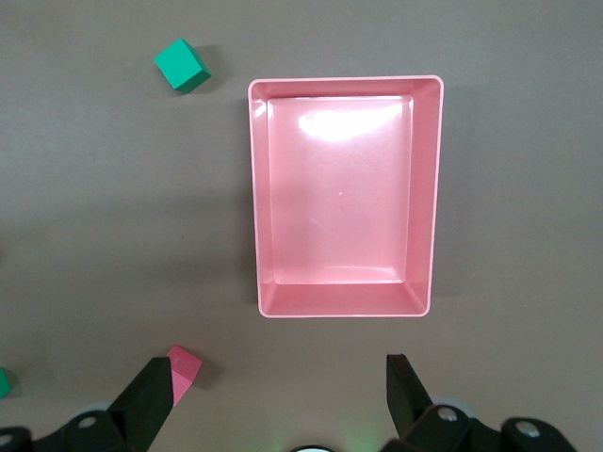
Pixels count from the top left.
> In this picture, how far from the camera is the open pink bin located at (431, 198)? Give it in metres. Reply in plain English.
The camera is separated from the open pink bin located at (431, 198) by 0.481 metres.
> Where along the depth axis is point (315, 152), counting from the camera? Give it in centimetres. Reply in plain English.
The camera is separated from point (315, 152) by 56.3 centimetres.
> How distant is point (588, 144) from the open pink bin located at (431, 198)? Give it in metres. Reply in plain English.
A string stretched from the open pink bin located at (431, 198) to point (588, 144) would measure 0.282 metres.
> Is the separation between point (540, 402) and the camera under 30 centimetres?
Nope.
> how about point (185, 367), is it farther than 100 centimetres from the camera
Nope.
